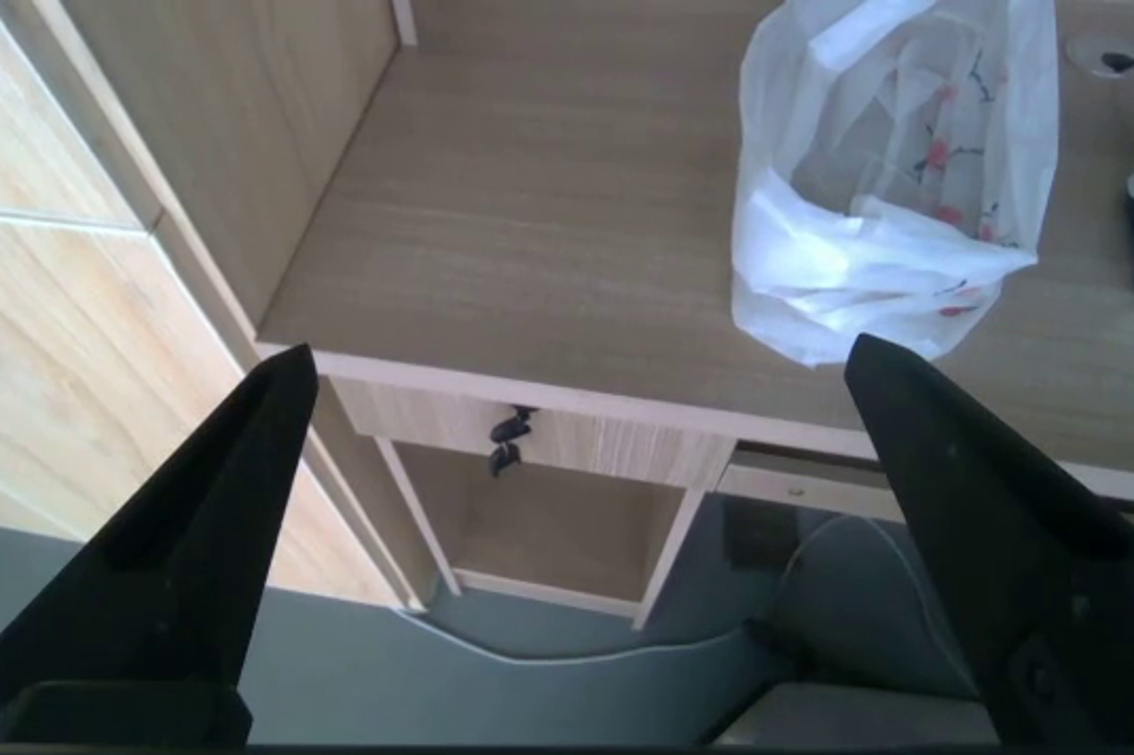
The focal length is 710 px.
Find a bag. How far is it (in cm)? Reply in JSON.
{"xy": [895, 172], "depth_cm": 51.5}
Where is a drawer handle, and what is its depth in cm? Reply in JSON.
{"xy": [506, 434], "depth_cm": 47.5}
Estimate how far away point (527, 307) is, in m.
0.47
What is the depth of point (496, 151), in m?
0.55
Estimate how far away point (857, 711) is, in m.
0.99
